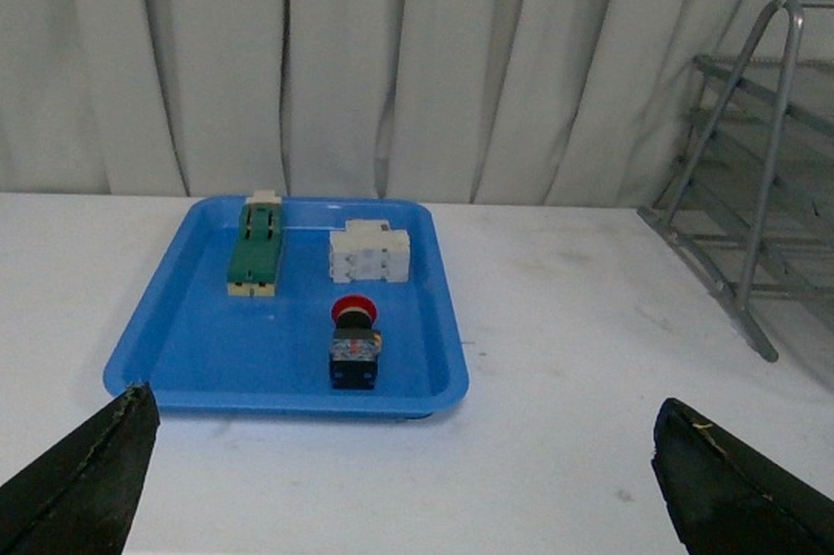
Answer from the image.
I want to know how far the green block seen at (x=258, y=247) is from the camera. Use centimeters. No need to be exact. Write numbers in words. Answer: fifty-nine centimetres
Depth reading at the white block seen at (x=370, y=255) (centimeters)? No need to be exact. Write numbers in words. Answer: fifty-eight centimetres
Range to the blue tray (centimeters)? No need to be exact. Write numbers in words. Answer: fifty-one centimetres
will need to grip the green block seen at (x=258, y=247), how wide is it
Use centimeters. No need to be exact. Write numbers in words. Answer: five centimetres
Is the white block seen at (x=370, y=255)'s width under 10 centimetres? Answer yes or no. Answer: yes
